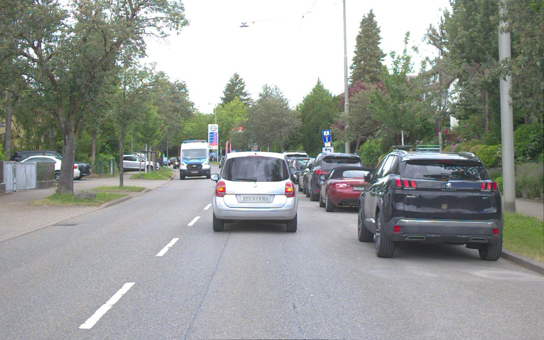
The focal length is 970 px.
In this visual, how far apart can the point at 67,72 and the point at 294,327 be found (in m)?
24.7

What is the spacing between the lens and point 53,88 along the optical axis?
31993 mm

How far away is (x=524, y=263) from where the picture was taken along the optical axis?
14.2 meters

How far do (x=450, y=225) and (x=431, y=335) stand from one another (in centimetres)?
561

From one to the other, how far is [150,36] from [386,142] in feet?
114

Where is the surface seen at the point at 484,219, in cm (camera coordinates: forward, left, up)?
(1390, -307, -75)

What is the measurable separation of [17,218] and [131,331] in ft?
52.6

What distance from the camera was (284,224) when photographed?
18.8 metres

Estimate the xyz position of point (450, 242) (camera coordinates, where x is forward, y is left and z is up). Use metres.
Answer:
(13.85, -2.58, -1.08)

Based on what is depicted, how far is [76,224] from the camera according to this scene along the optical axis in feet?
73.5

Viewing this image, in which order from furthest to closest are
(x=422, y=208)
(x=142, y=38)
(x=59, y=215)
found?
(x=142, y=38) > (x=59, y=215) > (x=422, y=208)

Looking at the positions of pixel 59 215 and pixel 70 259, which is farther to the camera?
pixel 59 215

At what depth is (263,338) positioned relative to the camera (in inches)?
320

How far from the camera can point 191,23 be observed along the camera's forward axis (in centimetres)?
3396

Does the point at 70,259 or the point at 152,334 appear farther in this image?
the point at 70,259

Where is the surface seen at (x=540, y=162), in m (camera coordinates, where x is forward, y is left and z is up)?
(33.94, -9.45, 0.15)

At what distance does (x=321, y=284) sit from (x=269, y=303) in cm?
153

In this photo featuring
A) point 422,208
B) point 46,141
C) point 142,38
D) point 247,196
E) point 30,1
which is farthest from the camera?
point 46,141

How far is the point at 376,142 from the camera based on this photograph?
64013 millimetres

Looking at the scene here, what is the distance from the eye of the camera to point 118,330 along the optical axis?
851 centimetres

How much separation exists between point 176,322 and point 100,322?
0.73 meters

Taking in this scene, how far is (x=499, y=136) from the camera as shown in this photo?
35665mm

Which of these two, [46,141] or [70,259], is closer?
[70,259]
